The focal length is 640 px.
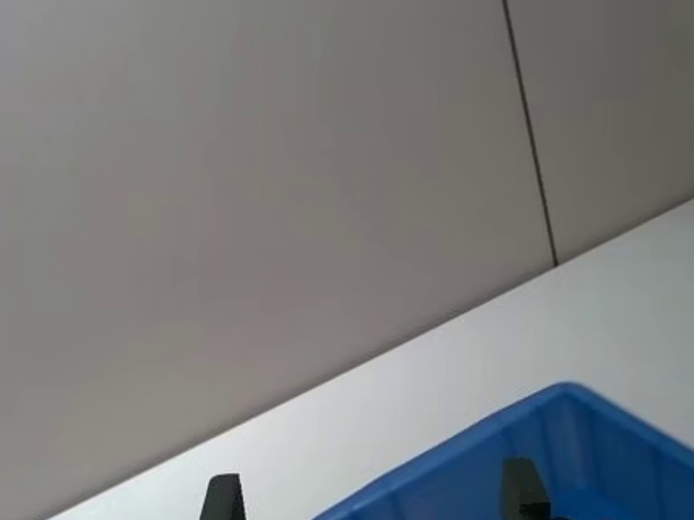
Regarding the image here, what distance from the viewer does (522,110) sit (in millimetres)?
602

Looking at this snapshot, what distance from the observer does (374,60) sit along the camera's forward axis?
21.03 inches

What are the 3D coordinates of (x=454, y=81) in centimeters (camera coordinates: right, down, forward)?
(9.6, -15.8, 56.8)

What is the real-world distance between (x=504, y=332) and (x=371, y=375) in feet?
0.411

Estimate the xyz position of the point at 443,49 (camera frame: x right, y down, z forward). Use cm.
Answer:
(8.4, -18.4, 55.8)

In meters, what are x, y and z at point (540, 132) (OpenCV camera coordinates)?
(0.186, -0.122, 0.615)

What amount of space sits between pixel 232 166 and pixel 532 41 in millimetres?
303

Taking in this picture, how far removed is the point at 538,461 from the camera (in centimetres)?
35.7

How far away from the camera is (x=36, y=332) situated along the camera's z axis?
1.523 ft

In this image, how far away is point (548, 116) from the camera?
0.615m

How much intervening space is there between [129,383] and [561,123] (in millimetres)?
463

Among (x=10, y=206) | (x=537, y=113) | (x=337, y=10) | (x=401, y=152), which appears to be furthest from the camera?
(x=537, y=113)

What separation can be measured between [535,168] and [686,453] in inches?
14.96

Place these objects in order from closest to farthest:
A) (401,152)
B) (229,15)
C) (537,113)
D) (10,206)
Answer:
(10,206) < (229,15) < (401,152) < (537,113)

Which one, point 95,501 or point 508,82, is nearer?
point 95,501

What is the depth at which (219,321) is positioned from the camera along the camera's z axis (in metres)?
0.525

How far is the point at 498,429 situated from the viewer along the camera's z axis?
0.342m

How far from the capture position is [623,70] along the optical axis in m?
0.634

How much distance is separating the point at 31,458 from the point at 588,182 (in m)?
0.568

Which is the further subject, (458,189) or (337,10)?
(458,189)

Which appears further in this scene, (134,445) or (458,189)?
(458,189)

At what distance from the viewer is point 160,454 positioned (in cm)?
52.6

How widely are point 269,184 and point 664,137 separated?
43.1 cm
